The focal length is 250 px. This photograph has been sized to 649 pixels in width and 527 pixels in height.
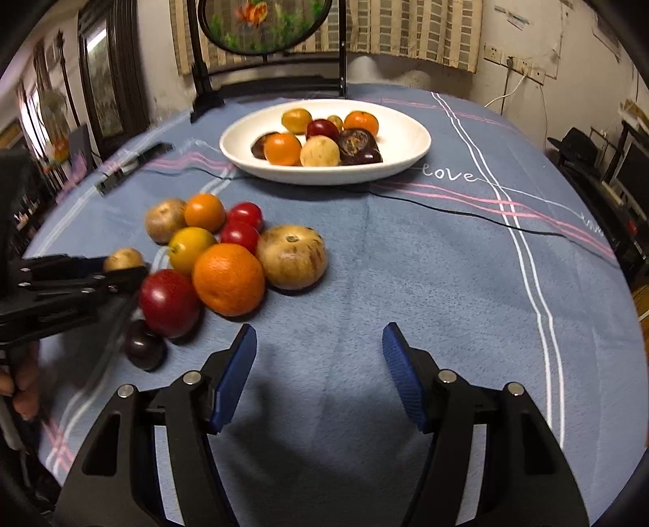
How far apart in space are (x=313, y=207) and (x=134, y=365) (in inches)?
7.39

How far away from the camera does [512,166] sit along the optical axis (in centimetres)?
25.9

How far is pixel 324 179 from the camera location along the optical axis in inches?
8.01

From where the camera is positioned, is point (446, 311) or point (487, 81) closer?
point (446, 311)

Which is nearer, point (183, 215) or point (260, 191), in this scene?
point (183, 215)

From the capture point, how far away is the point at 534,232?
0.18m

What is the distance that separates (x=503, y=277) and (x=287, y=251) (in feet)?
0.53

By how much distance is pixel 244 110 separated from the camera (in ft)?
1.42

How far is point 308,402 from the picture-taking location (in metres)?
0.12

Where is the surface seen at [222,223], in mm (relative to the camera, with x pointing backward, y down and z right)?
(-200, -35, -84)

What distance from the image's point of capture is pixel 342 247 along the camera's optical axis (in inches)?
7.16

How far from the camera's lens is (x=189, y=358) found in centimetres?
13.0

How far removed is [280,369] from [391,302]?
77mm

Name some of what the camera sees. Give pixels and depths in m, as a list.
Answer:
- white dish (406, 142): 0.276 m
- blue tablecloth (406, 260): 0.171 m

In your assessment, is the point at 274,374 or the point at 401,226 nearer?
the point at 274,374

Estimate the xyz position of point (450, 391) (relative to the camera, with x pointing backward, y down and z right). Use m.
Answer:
(-0.065, 0.041, 0.041)

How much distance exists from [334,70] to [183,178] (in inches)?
39.90

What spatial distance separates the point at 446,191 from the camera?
0.22 m
